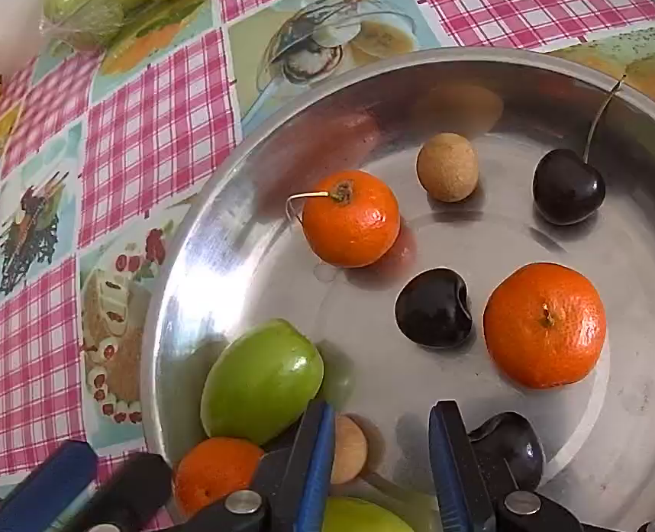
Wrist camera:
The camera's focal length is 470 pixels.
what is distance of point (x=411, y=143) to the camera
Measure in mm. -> about 195mm
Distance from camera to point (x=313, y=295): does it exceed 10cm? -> yes
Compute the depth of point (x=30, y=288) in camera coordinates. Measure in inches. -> about 11in
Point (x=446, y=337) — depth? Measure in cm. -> about 15cm
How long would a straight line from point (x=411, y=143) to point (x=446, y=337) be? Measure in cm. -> about 9cm
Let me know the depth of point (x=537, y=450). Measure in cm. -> about 12cm
